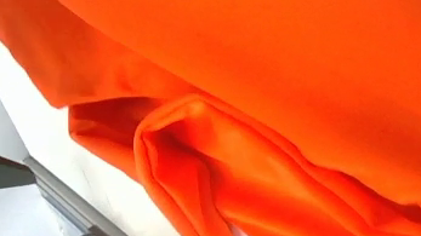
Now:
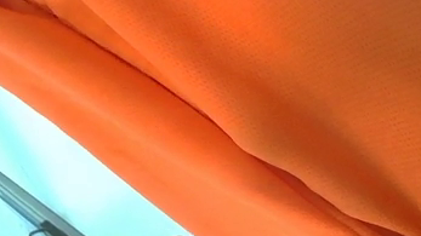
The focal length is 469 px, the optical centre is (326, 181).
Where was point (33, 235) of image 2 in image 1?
out of view
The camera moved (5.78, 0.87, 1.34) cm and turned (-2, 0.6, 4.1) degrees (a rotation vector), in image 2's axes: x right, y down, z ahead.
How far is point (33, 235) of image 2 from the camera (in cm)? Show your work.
Same point in image 1: out of view, so can't triangulate
Estimated depth ≈ 60.9 cm
